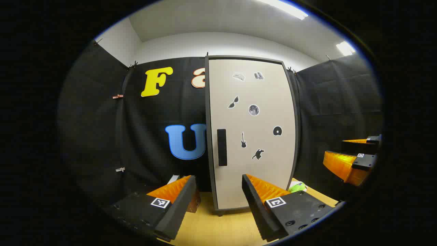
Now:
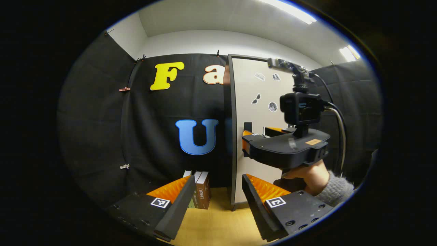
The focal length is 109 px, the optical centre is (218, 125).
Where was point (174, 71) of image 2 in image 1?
[163, 76]
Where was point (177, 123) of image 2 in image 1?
[166, 129]
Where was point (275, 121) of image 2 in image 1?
[257, 125]
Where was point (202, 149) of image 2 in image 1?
[192, 154]
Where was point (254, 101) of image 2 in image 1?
[231, 105]
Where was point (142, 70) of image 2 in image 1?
[134, 77]
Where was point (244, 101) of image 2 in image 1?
[220, 106]
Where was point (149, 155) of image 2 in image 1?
[142, 160]
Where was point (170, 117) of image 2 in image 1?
[160, 123]
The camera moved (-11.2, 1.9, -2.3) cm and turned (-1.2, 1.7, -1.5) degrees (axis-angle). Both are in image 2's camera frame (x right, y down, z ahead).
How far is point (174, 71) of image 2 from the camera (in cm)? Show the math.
Match in image 1: (163, 76)
Lens distortion: too large to triangulate
Depth by eye ~ 79.4 cm
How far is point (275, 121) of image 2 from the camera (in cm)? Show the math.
Match in image 1: (257, 125)
Lens distortion: too large to triangulate
Depth by eye ~ 43.0 cm
